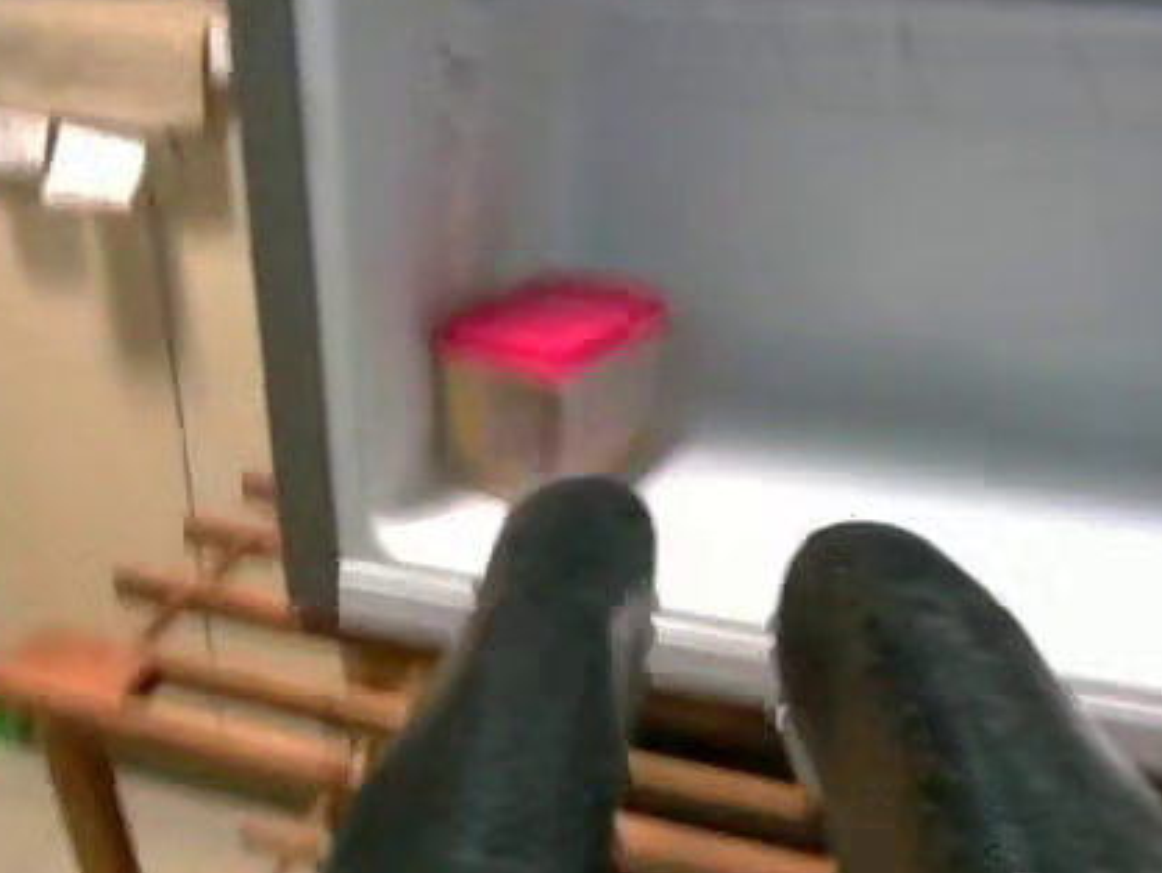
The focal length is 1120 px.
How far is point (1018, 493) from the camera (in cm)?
45.5
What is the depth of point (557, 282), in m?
0.43
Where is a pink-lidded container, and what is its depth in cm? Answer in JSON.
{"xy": [551, 362], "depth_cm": 36.9}
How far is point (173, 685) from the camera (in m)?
0.38
